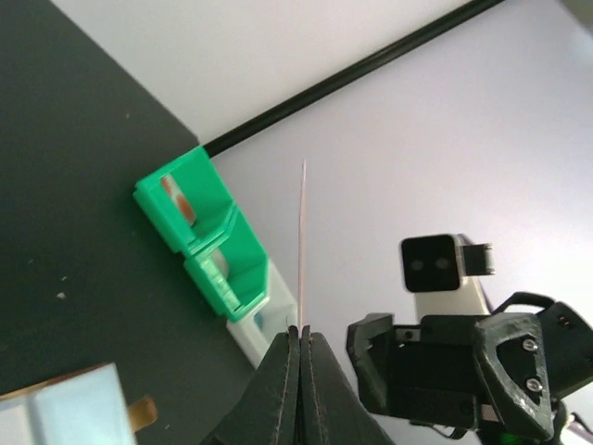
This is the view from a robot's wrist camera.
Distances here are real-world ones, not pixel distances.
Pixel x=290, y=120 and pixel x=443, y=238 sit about 76.2 cm from each other.
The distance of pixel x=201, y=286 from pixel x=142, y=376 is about 19.0 cm.
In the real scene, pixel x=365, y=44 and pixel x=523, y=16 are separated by 39.0 cm, point to point.
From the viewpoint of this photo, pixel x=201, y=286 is 52.6 cm away.
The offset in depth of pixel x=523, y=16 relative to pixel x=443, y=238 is 61.7 cm.
